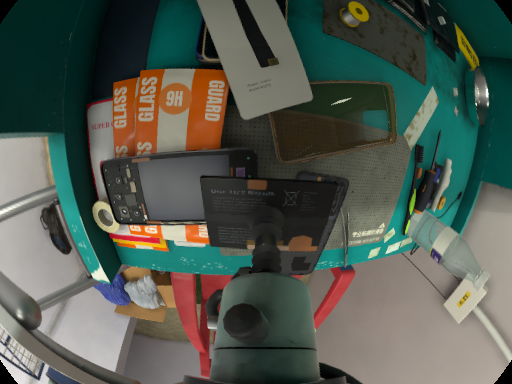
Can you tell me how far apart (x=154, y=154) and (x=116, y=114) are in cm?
6.5

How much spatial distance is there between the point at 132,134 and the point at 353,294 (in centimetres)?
114.0

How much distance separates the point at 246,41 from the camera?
120 millimetres

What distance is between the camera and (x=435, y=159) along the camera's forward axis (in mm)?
206

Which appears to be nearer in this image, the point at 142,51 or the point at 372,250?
the point at 142,51

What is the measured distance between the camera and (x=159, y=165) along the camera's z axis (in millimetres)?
154

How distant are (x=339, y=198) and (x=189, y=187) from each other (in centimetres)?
17.7

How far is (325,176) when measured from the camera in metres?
0.204

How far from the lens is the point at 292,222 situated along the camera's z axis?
0.123 meters

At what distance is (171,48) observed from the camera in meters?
0.132

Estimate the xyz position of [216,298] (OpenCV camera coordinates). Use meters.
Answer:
(-0.019, 0.052, 0.078)

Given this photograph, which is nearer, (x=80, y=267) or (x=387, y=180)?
(x=387, y=180)

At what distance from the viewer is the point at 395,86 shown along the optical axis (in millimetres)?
170

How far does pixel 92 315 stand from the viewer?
801 mm

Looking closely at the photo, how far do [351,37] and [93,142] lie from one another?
1.048 feet

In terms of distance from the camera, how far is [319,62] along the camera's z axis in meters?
0.155

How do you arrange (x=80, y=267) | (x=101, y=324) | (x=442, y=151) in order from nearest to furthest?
(x=442, y=151), (x=101, y=324), (x=80, y=267)

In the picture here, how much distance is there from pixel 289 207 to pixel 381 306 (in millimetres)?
903

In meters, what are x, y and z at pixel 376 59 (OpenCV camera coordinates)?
(0.152, -0.167, 0.154)

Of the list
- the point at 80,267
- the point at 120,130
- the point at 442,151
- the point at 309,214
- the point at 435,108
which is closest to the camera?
the point at 309,214

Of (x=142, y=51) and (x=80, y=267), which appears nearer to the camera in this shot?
(x=142, y=51)

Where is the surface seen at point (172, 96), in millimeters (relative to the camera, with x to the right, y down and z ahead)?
(-73, -83, 135)
